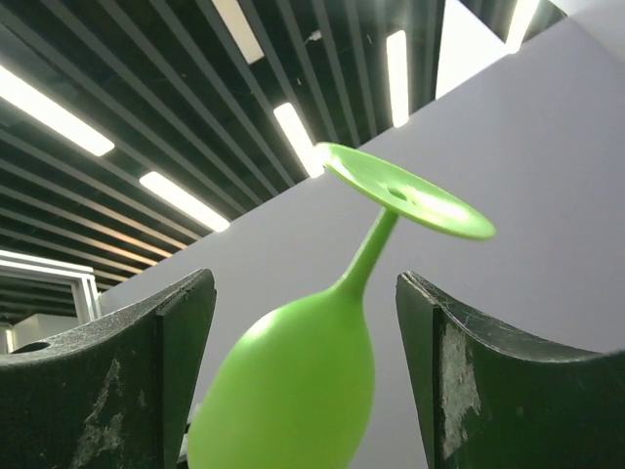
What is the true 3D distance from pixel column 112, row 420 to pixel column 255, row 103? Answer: ~2.48m
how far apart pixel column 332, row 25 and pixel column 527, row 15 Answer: ~1.30m
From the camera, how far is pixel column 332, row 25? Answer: ~2.13m
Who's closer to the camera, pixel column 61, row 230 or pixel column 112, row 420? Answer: pixel column 112, row 420
